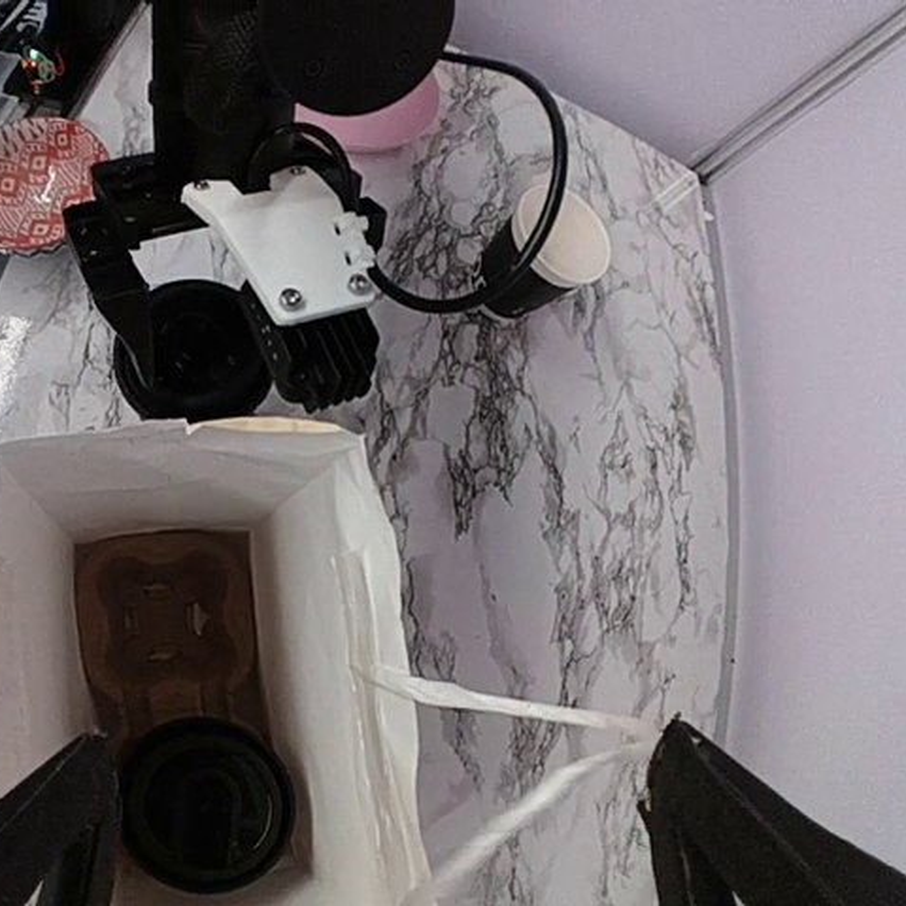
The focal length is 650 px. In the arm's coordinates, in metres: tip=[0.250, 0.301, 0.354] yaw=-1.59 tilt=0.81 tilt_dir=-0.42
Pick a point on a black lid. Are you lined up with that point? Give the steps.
Black lid: at (208, 793)
Going straight down, the gripper lands at: (185, 663)
Error right in the image: about -0.001 m
Error up in the image: about -0.057 m
Image right, in the arm's axes = (cos(yaw), sin(yaw)) = (cos(-1.59), sin(-1.59)) = (-0.019, -1.000)
Image up, in the arm's axes = (-sin(yaw), cos(yaw)) = (1.000, -0.019)
Move = error right * image right + error up * image up = -0.001 * (-0.019, -1.000) + (-0.057) * (1.000, -0.019) = (-0.057, 0.002) m
New position = tip + move = (0.250, 0.301) + (-0.057, 0.002) = (0.193, 0.303) m
Length of the move = sqrt((-0.057)^2 + 0.002^2) = 0.057 m
Lined up (within 0.02 m)? 0.057 >= 0.02, so no
